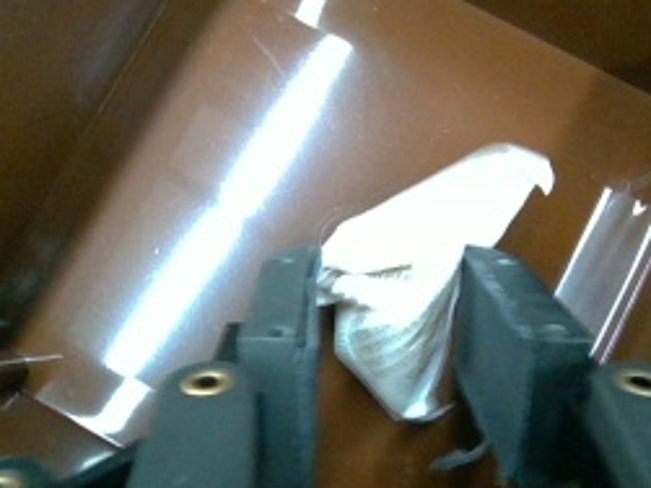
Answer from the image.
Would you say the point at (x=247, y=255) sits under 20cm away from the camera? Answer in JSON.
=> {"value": true}
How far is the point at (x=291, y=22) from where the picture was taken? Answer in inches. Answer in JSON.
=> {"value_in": 5.1}
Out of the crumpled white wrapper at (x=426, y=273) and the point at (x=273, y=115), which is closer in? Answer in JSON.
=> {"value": "crumpled white wrapper at (x=426, y=273)"}
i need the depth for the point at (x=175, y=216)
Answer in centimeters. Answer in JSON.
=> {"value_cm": 12.4}
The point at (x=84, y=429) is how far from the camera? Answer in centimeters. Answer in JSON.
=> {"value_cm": 11.9}
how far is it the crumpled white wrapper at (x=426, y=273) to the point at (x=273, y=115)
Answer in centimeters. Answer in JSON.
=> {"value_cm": 5.3}
